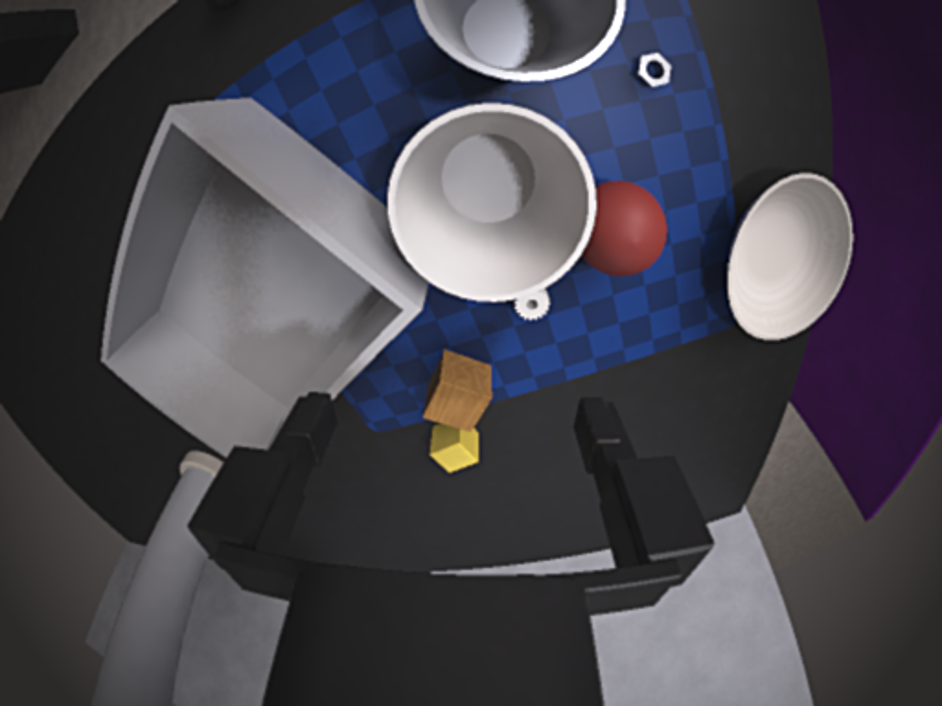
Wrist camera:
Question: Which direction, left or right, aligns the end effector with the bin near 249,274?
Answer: left

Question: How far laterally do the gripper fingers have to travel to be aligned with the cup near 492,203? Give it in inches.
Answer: 0.7 in right

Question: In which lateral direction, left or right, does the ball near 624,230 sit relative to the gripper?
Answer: right

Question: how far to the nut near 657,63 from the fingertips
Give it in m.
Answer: 0.228 m

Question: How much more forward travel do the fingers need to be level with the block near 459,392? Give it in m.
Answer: 0.094 m

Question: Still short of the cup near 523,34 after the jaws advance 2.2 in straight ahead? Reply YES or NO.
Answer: YES

